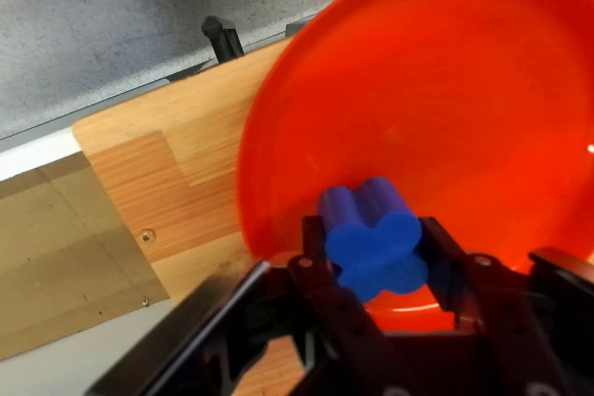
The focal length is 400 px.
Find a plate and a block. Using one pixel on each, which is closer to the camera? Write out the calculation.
Plate: pixel (443, 124), depth: about 18.5 cm
Block: pixel (373, 245), depth: about 15.2 cm
Comparison: 15.2 < 18.5
Answer: block
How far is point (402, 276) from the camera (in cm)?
15.7
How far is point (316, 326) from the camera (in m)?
0.094
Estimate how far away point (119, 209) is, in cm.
19.3
